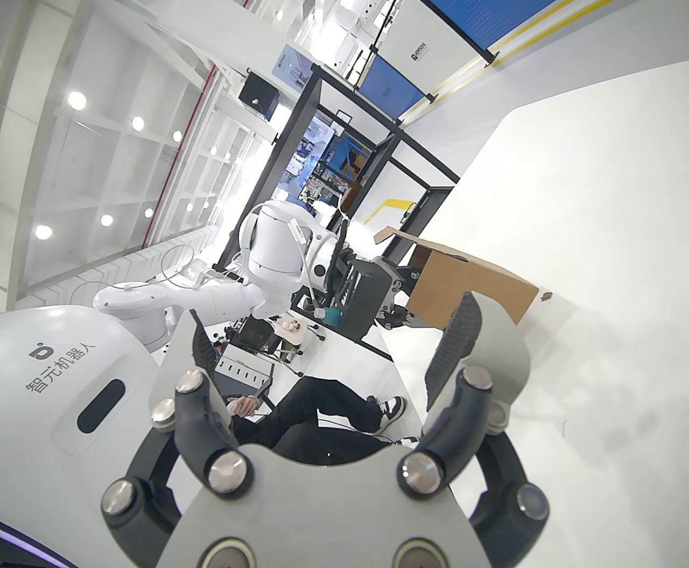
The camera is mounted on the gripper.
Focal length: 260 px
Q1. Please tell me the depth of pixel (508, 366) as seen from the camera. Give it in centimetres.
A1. 7.5 centimetres

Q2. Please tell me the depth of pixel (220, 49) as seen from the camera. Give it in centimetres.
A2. 342.2 centimetres

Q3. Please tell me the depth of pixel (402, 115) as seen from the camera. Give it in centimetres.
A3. 411.7 centimetres

